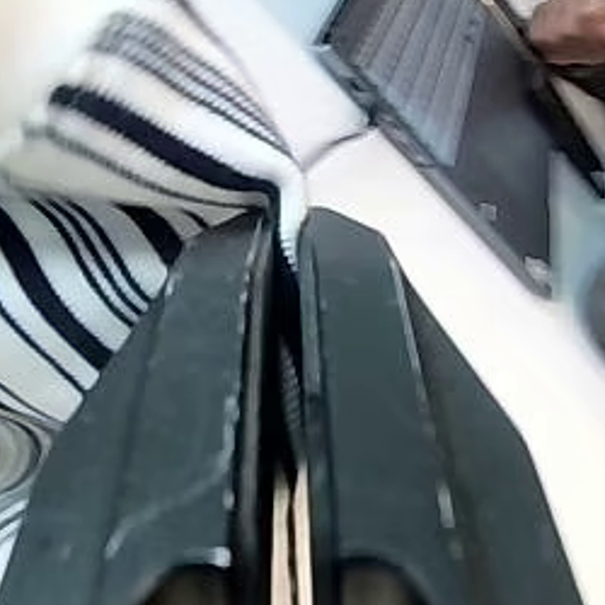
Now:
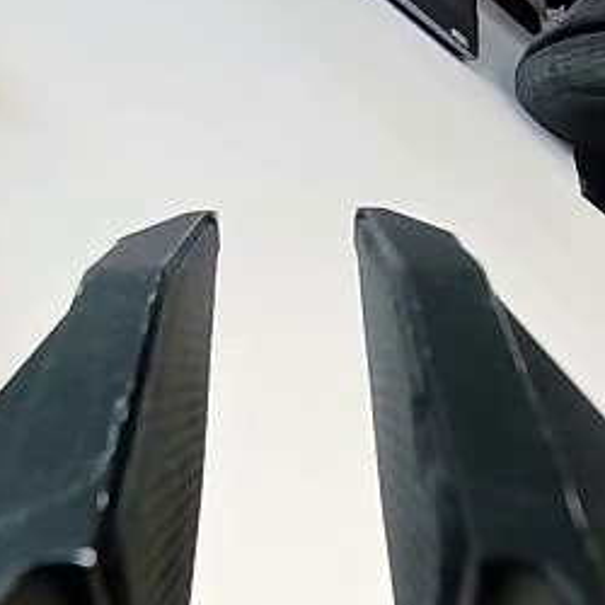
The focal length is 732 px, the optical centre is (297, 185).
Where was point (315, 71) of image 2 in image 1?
hidden
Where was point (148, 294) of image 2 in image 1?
on the gripper
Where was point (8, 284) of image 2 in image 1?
out of view
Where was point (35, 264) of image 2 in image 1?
out of view
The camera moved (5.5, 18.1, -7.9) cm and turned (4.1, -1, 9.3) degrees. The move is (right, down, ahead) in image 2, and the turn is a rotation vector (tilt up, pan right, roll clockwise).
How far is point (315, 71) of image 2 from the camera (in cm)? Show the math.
In image 1: hidden, so can't triangulate
Estimated depth ≈ 39.4 cm
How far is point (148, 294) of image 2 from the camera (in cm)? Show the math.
In image 1: it moves with the camera, so can't triangulate
Estimated depth ≈ 7.1 cm
